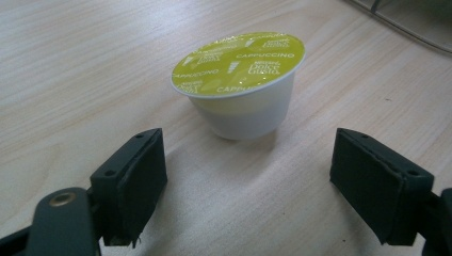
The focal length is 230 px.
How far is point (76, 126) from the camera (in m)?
0.119
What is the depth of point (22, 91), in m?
0.130
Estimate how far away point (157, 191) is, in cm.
8.5
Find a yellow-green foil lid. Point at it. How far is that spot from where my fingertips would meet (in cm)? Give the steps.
Where the fingertips would meet: at (245, 143), depth ~ 11.4 cm
Yellow-green foil lid: at (245, 61), depth ~ 8.8 cm
Forward = object depth - fingertip depth = 8.8 - 11.4 = -2.6 cm
Right of the fingertips ~ -0.2 cm
Down from the fingertips ~ -3.3 cm
Total distance = sqrt(forward**2 + right**2 + down**2) = sqrt((-2.6)**2 + (-0.2)**2 + (-3.3)**2) = 4.2 cm
